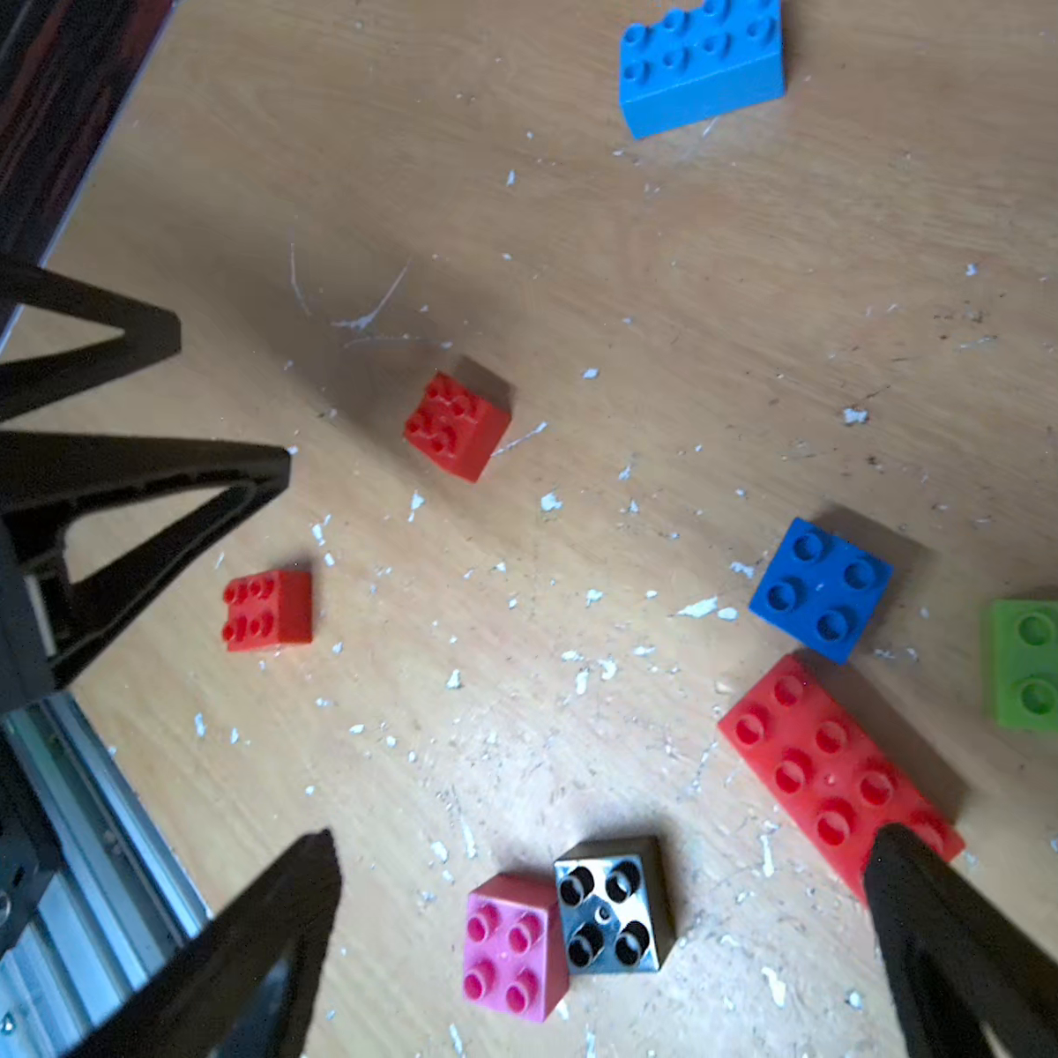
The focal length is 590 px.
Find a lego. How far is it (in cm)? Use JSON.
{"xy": [815, 758], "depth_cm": 17.3}
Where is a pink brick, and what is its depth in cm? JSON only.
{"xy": [515, 957], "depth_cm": 19.5}
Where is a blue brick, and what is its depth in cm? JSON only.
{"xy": [703, 63], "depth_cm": 23.0}
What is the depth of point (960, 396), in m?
0.19
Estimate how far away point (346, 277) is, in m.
0.31
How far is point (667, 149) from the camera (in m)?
0.25
